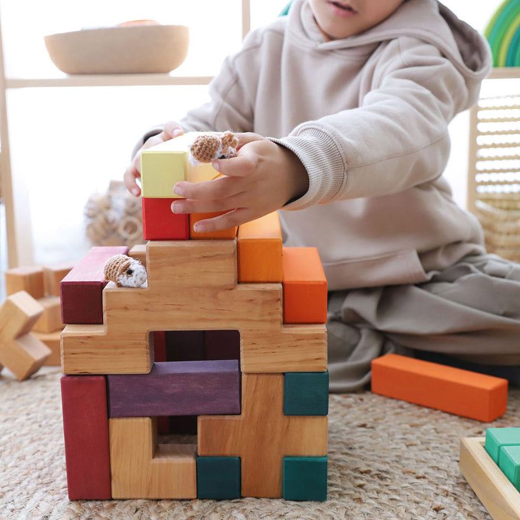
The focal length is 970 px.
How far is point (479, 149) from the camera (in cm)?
171.3
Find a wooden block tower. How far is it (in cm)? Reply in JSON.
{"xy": [197, 362], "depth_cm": 94.4}
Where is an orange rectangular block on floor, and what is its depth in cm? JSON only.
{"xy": [439, 387], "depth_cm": 114.5}
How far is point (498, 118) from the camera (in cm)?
170.3
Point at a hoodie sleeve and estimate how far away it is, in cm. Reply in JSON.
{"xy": [384, 129], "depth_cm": 102.2}
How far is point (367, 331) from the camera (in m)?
1.286
